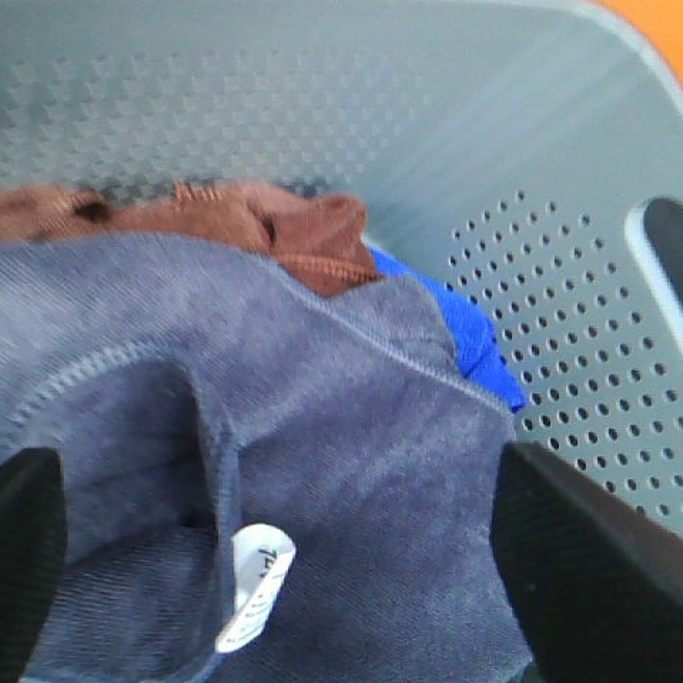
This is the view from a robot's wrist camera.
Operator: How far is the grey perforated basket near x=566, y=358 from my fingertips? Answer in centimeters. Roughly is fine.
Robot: That's about 21 centimeters.
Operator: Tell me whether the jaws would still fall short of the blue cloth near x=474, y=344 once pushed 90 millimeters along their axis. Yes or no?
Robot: yes
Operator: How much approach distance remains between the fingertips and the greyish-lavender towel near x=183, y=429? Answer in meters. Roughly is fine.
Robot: Around 0.09 meters forward.
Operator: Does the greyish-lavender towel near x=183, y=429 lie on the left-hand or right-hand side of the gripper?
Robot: Left!
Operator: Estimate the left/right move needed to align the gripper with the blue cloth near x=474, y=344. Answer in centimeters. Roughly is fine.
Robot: It comes to 9 centimeters right.
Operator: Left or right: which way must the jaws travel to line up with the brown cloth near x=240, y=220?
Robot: left
